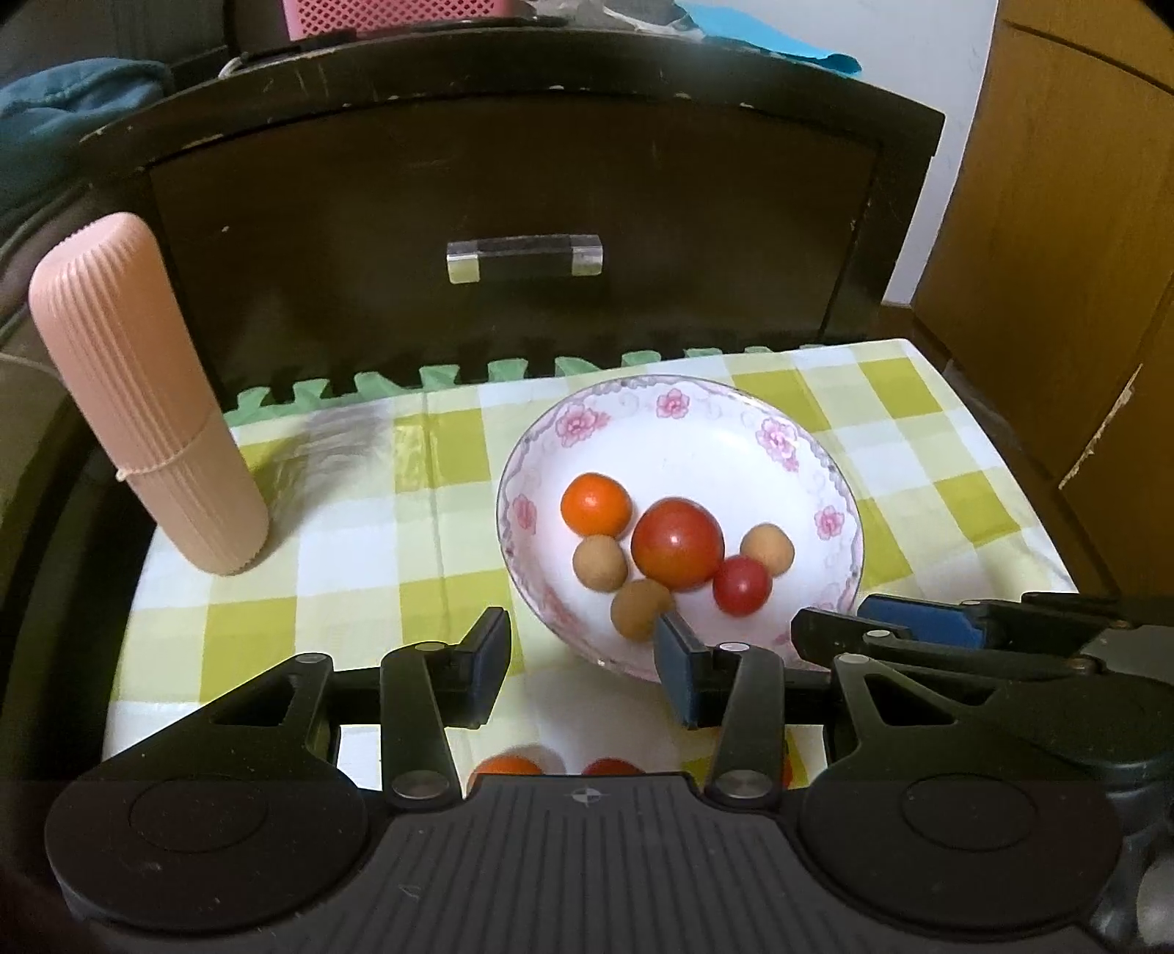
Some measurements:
Input: If the tan ribbed roll were stacked directly on top of the small orange at pixel (596, 508), which way would the tan ribbed roll have to shift sideways in the image: left or right?
Output: right
Input: With two side-by-side cameras at this spot, which would have the smaller pixel offset between views: the small orange at pixel (596, 508) or the tan ribbed roll?
Output: the small orange
Input: If the tan ribbed roll is dragged toward the small orange at pixel (596, 508), which side of the tan ribbed roll trails, right or left?
Output: left
Input: Suppose a depth sensor's output is colored so far things are bright and near things are dark. Which of the tan ribbed roll or the small orange at pixel (596, 508) shows up darker?
Output: the tan ribbed roll
